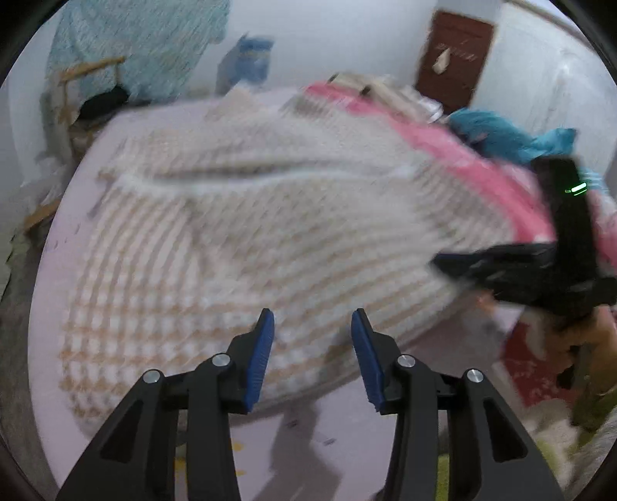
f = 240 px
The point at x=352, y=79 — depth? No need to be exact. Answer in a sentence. Looking through the camera, the point at x=352, y=79 is about 59 centimeters away.
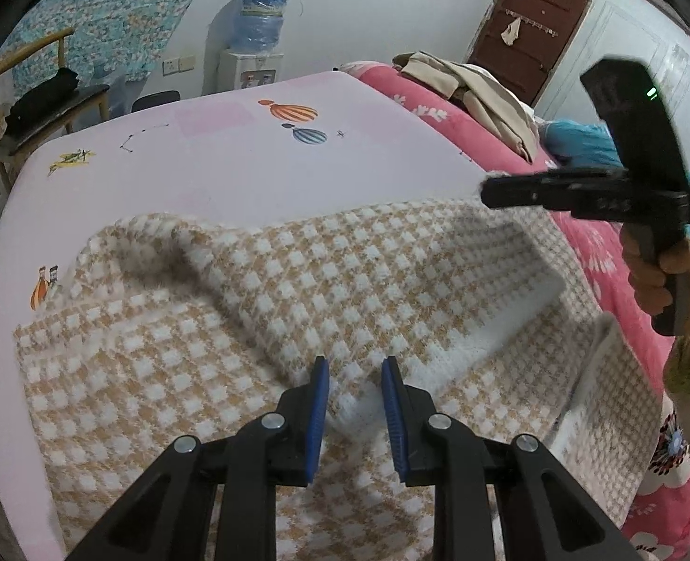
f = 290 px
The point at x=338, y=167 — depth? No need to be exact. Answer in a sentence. Looking through the camera, the point at x=338, y=167 is about 27 centimeters away.
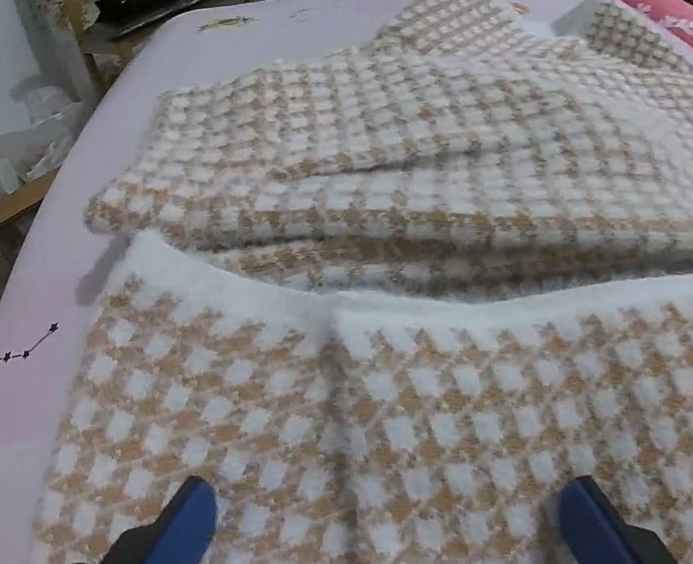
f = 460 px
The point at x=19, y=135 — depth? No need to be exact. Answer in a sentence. Looking through the camera, the point at x=19, y=135 is about 102 centimeters away.
